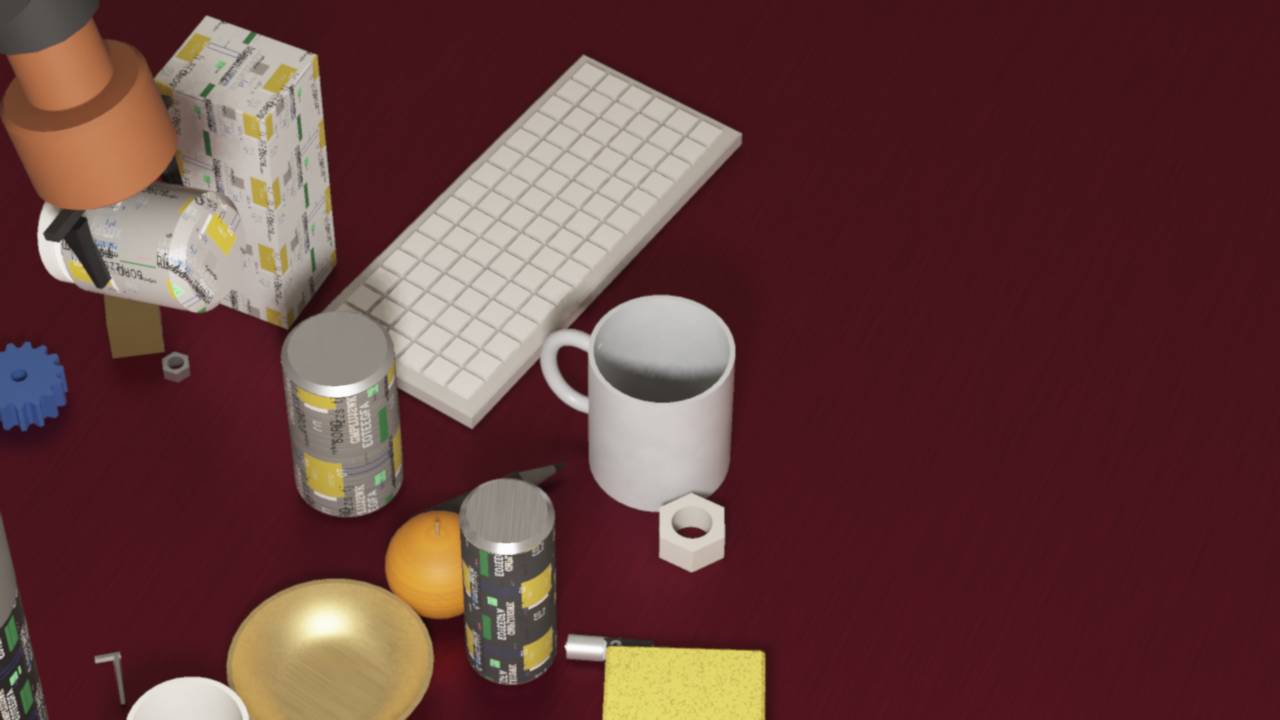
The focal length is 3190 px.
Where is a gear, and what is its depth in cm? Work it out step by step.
Position in the image: (30, 386)
Edge pixels: (34, 349), (34, 423)
Size in pixels = 423 − 349 = 74 px
Physical size ≈ 4.8 cm
Depth = focal length × physical size / size in pixels = 3190 × 4.8 / 74 = 206.9 cm
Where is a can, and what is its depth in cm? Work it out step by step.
Position in the image: (509, 580)
Edge pixels: (463, 582), (555, 581)
Size in pixels = √((555 − 463)² + (582 − 581)²) = 92 px
Physical size ≈ 5.2 cm
Depth = focal length × physical size / size in pixels = 3190 × 5.2 / 92 = 180.3 cm
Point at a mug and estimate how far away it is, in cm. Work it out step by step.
Position in the image: (654, 369)
Edge pixels: (617, 306), (695, 494)
Size in pixels = √((695 − 617)² + (494 − 306)²) = 204 px
Physical size ≈ 12.3 cm
Depth = focal length × physical size / size in pixels = 3190 × 12.3 / 204 = 192.3 cm
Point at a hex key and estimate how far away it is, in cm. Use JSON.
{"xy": [117, 674], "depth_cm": 185.4}
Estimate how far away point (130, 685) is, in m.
1.854
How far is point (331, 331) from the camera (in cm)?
187.0
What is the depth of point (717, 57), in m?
2.195
